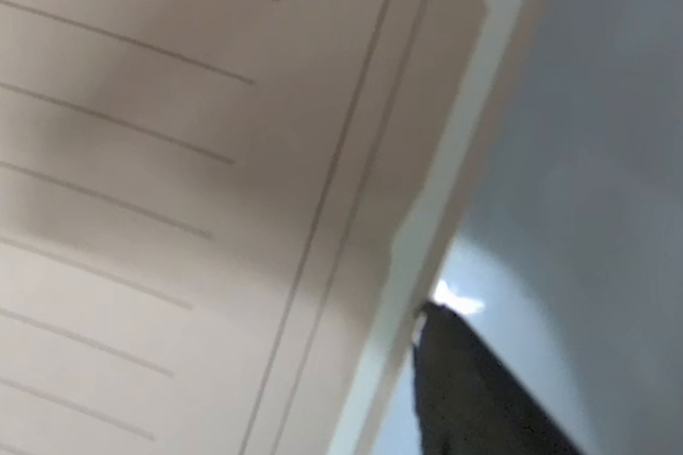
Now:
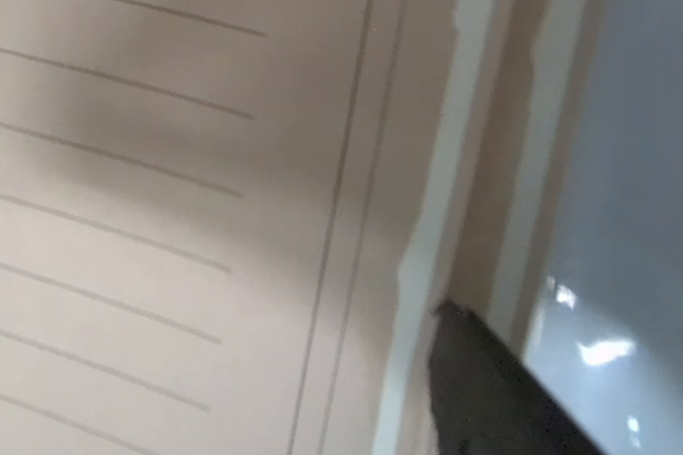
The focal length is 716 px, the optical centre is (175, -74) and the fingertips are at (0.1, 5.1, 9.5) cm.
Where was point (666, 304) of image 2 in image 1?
[539, 243]
